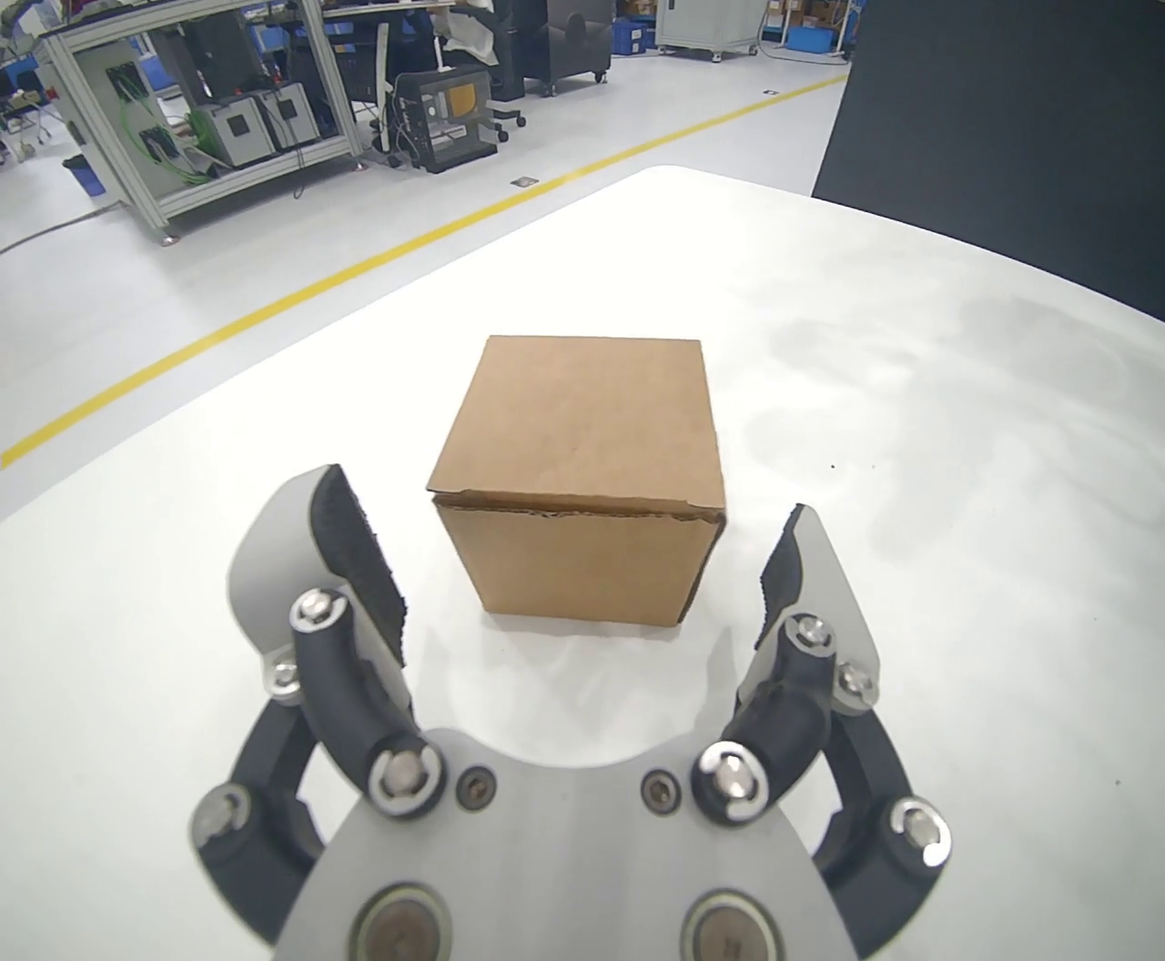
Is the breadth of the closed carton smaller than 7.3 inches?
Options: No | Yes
Yes
